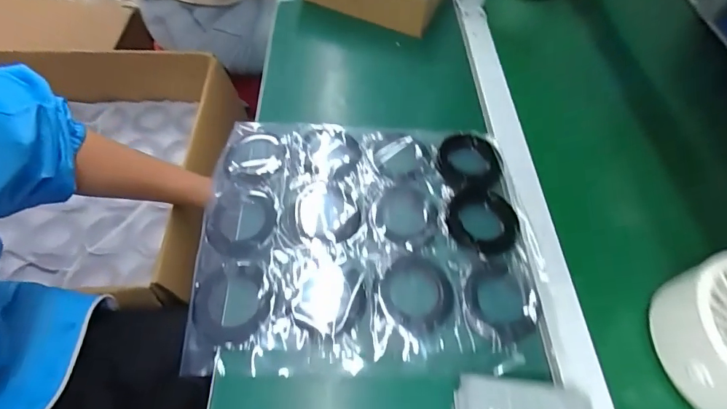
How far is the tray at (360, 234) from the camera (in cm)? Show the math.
Edge pixels: (192, 286), (536, 286)
Real size ≈ 35.7 cm
Apparent size = 536 − 192 = 344 px
Focal length ≈ 420 px
Distance from the camera = focal length × real size ÷ apparent size = 420 × 35.7 ÷ 344 = 43.6 cm
